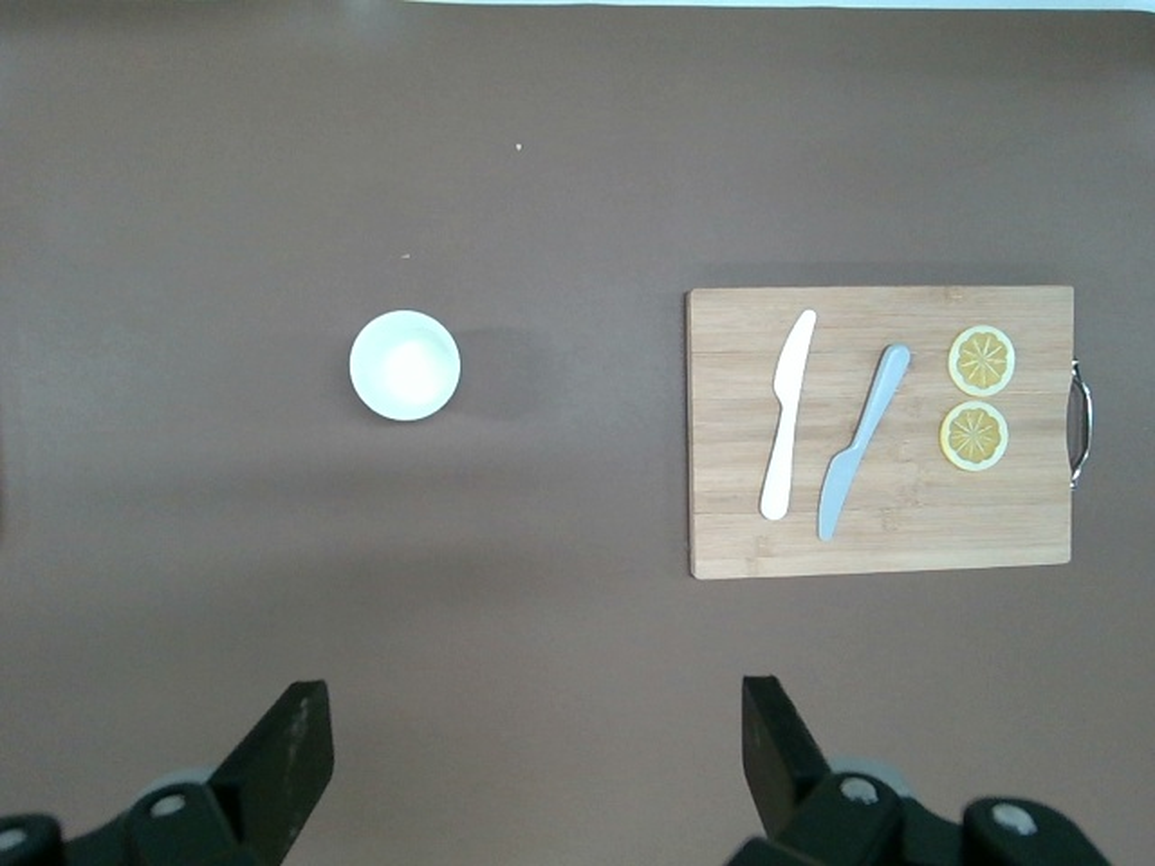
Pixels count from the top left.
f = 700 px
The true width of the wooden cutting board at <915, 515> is 0.33 m.
